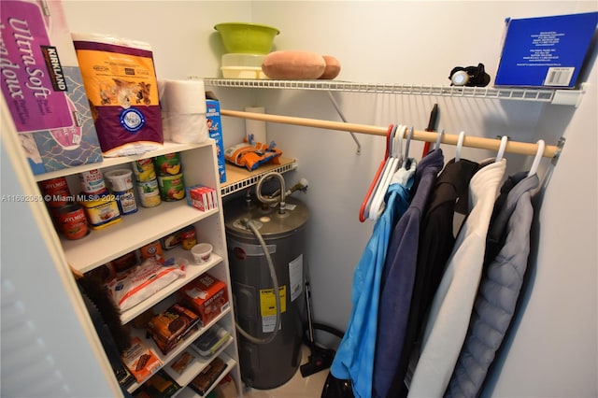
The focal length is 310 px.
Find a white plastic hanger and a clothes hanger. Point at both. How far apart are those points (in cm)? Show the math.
White plastic hanger: pixel (387, 175), depth ≈ 95.0 cm
Clothes hanger: pixel (377, 175), depth ≈ 94.9 cm
Gap across the image ≈ 2.9 cm
Depth gap = 95.0 - 94.9 = 0.1 cm
Total distance = √(gap across the image² + depth gap²) = √(2.9² + 0.1²) = 2.9 cm
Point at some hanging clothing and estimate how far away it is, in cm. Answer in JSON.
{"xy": [457, 290], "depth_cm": 73.4}
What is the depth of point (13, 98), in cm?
72.1
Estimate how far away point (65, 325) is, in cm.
59.9
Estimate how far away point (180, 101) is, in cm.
105.8
